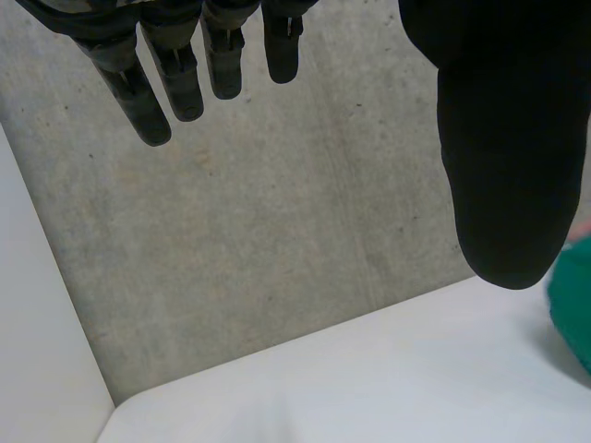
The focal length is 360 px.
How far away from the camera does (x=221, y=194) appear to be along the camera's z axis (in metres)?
0.706

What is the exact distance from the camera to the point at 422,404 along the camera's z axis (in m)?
0.482

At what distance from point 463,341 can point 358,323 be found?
0.212 m

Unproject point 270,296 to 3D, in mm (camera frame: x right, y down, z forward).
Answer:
(-54, 148, 744)

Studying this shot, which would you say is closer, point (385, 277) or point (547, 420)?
point (547, 420)

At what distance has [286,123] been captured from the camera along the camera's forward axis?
708mm

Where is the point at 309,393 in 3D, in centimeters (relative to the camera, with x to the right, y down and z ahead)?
(2.1, 26.5, 56.5)

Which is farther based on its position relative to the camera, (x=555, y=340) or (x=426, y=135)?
(x=426, y=135)

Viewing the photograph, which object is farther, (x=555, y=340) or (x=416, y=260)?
(x=416, y=260)

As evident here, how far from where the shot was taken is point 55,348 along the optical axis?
1.949 ft

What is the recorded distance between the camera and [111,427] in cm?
63.1

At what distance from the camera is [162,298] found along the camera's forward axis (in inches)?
28.06

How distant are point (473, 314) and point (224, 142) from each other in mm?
565

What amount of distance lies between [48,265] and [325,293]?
1.725 feet

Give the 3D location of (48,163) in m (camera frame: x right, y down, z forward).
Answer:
(-0.452, -0.111, 0.656)

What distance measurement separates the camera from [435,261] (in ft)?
2.585

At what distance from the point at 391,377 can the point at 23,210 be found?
0.680m

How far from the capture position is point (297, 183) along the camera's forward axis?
0.725 meters

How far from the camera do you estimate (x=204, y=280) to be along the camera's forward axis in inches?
28.37

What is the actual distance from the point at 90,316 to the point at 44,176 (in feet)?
0.903

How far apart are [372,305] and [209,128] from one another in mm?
493
